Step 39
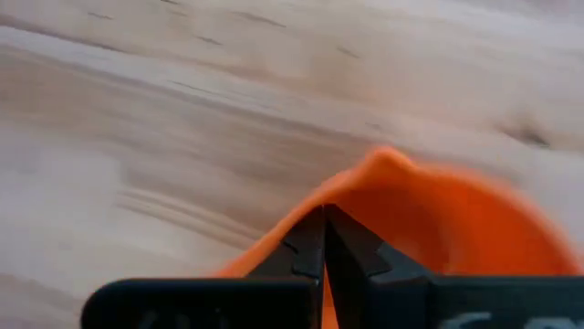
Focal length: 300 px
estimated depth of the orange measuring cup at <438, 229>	4.9 inches.
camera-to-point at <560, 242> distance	4.6 inches.
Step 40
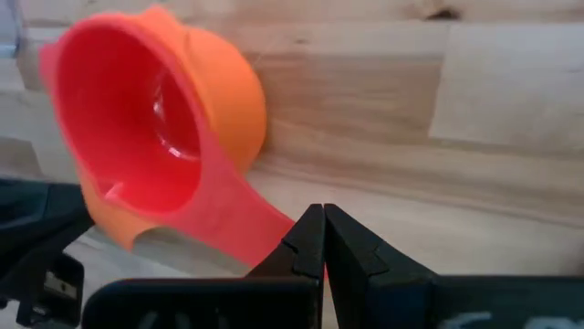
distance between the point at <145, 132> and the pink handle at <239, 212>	3.2 inches.
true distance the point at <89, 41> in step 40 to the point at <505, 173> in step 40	6.9 inches.
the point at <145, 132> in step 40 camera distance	6.2 inches.
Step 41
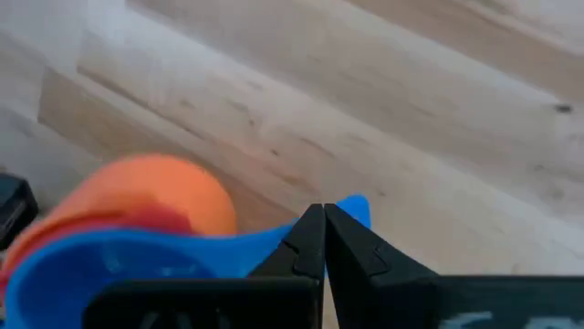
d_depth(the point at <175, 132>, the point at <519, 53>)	1.8 inches.
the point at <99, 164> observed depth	7.3 inches.
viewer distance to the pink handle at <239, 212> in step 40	4.5 inches.
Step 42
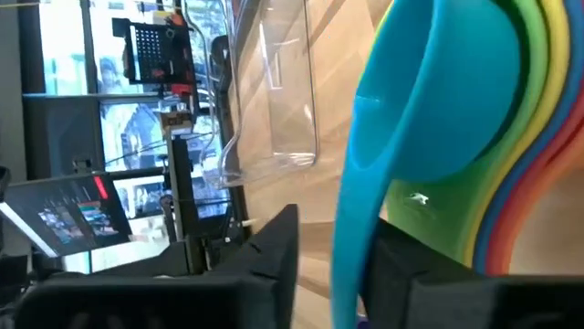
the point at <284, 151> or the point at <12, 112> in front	The point at <284, 151>.
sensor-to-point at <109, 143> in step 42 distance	125.9 inches.
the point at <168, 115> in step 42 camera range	101.5 inches.
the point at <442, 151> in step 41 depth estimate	5.3 inches.
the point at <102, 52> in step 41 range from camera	6.5 inches.
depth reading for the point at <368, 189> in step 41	5.8 inches.
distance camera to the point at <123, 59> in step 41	6.4 inches.
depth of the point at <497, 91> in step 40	4.4 inches.
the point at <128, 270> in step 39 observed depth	5.7 inches.
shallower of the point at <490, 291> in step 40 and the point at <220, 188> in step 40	The point at <490, 291> in step 40.
